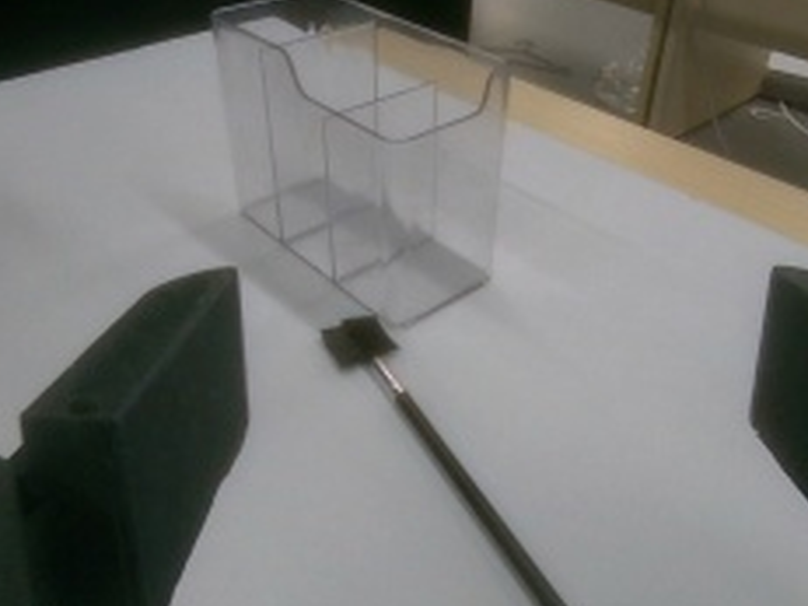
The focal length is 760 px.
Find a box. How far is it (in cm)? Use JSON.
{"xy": [369, 159], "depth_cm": 27.2}
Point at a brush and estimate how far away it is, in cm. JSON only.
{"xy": [463, 488], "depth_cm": 24.6}
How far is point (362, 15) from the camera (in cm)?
33.7
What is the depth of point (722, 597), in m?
0.219
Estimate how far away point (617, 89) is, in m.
2.142
